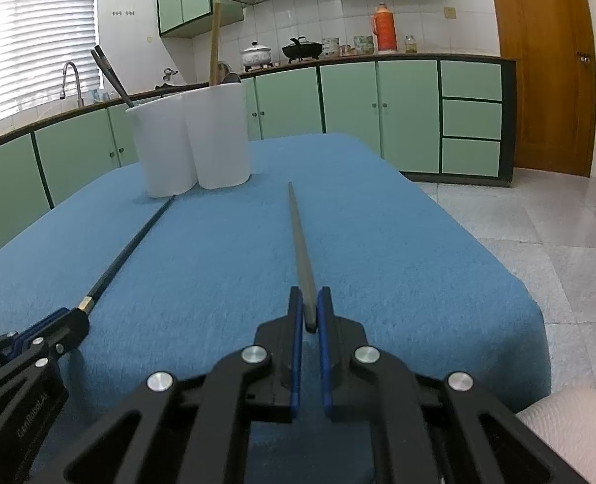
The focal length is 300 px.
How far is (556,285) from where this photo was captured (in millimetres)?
746

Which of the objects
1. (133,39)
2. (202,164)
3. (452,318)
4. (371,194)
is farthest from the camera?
(133,39)

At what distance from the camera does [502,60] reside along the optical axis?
1140 millimetres

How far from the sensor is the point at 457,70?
4.239 feet

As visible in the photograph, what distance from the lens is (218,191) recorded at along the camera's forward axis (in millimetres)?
344

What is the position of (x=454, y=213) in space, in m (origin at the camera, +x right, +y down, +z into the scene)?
(0.749, -0.129, 1.307)

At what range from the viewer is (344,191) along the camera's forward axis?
0.964 feet

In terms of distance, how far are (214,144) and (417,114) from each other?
1.55 m

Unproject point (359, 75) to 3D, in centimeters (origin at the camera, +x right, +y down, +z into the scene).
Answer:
(35.2, -96.6, 154.7)

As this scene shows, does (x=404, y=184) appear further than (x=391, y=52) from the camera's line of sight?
No

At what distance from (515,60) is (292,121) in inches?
57.72

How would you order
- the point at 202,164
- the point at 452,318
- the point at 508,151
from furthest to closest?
1. the point at 508,151
2. the point at 202,164
3. the point at 452,318

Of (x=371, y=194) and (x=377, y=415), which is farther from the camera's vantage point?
(x=371, y=194)

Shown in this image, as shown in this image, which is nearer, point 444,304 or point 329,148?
point 444,304

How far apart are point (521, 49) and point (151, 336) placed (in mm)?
2488

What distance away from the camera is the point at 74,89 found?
143.8 centimetres

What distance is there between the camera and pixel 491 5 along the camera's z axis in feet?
4.22

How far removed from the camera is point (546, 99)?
146.2 cm

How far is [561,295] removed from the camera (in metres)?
0.70

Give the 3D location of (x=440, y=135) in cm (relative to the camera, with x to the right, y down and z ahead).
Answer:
(82.3, -60.6, 152.8)

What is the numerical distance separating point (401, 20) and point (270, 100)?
1.15 meters

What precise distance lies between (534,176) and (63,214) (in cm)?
244.2

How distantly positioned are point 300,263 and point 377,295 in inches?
1.81
